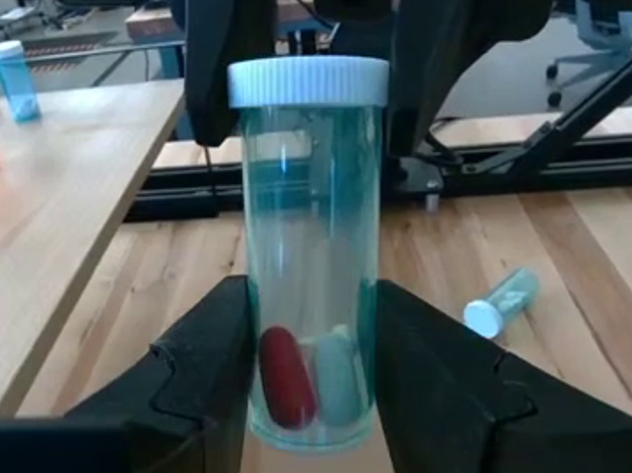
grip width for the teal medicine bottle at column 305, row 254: 0.9 inches
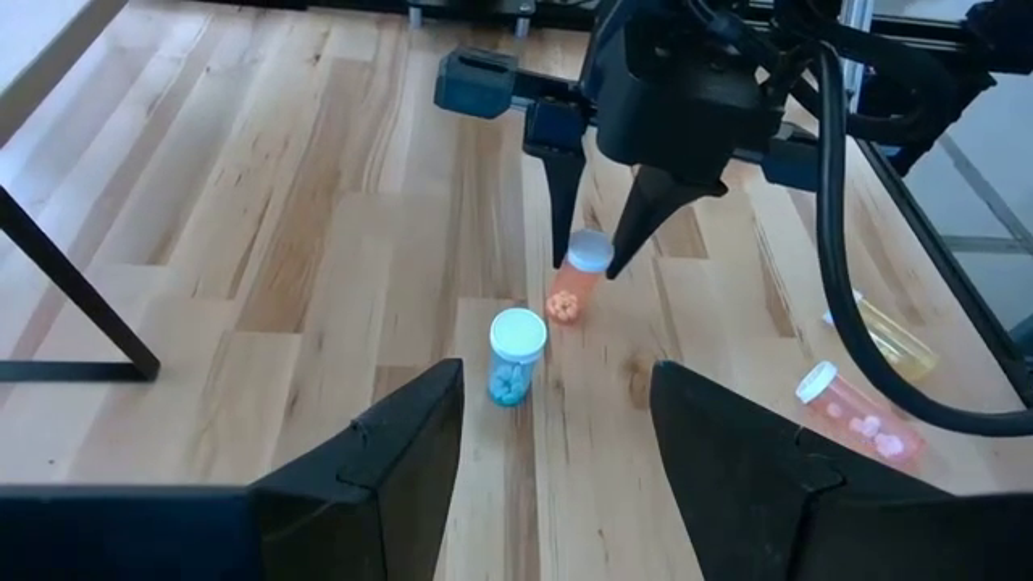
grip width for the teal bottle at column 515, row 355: 0.9 inches
